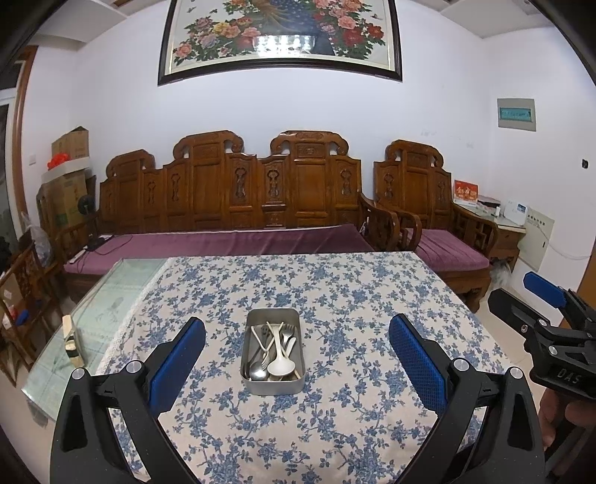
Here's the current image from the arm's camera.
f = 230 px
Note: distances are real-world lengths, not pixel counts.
As the crow flies, the point at x=452, y=186 to the point at x=431, y=418 is 1.79 m.
The camera depth at the point at x=164, y=88 is 1.15 m.
Comparing how far the point at x=452, y=186 and the point at x=308, y=77 are from the camera, the nearer is the point at x=308, y=77.
In camera coordinates, the point at x=253, y=82 has a depth of 1.22 m.
The camera is separated from the point at x=431, y=418 by 0.30 m.
The z-distance from the camera to the point at x=382, y=218 is 1.13 m.
Looking through the camera, the point at x=130, y=198 is about 1.40 m away.
